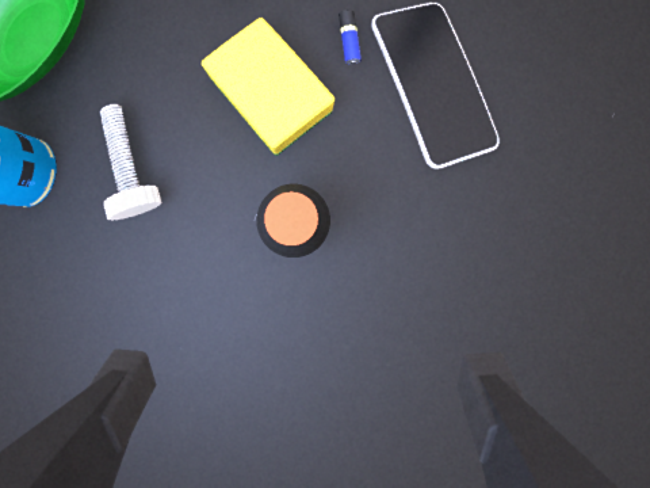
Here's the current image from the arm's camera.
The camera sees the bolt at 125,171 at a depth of 13 in.
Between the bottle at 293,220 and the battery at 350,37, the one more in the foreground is the bottle.
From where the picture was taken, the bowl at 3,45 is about 14 in away.
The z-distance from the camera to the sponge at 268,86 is 13 in.
